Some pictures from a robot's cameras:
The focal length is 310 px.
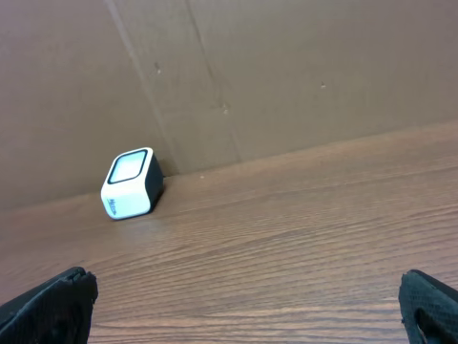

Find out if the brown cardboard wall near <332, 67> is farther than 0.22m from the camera Yes.
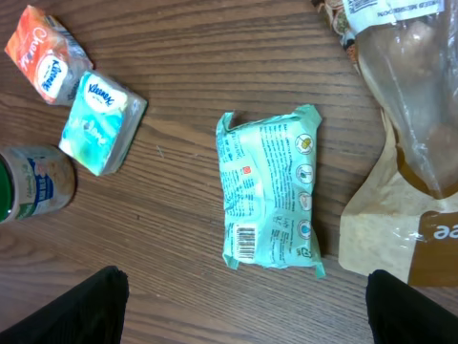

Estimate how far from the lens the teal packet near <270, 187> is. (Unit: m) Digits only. 0.214
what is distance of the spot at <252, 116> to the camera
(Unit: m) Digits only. 0.236
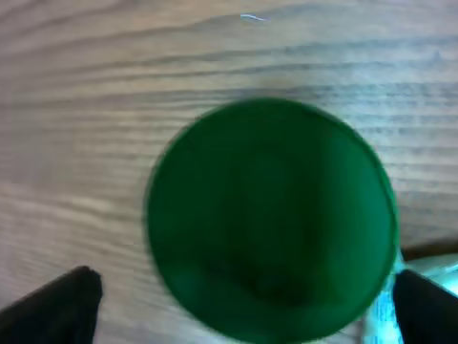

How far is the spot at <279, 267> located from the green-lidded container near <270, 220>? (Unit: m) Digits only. 0.012
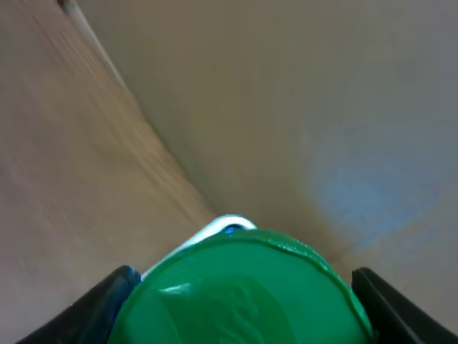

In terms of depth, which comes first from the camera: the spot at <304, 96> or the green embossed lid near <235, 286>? green embossed lid near <235, 286>
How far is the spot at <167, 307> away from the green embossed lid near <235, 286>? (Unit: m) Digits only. 0.017
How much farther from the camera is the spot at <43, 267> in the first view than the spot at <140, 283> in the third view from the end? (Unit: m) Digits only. 0.227
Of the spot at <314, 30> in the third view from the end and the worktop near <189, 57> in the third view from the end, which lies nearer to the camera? spot at <314, 30> in the third view from the end
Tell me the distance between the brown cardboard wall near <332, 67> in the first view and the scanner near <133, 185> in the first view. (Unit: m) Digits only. 0.410
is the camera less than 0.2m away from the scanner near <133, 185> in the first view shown No.
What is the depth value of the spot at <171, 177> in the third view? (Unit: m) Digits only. 0.082
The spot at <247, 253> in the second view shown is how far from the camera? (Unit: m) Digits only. 0.229
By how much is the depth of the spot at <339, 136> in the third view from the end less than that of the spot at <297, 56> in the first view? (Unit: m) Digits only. 0.324
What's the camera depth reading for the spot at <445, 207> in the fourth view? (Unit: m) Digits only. 0.203
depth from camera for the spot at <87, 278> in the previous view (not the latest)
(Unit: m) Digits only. 0.089
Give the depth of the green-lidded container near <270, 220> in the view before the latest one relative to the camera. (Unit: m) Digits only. 0.078
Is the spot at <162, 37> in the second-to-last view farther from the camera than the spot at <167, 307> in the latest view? Yes.
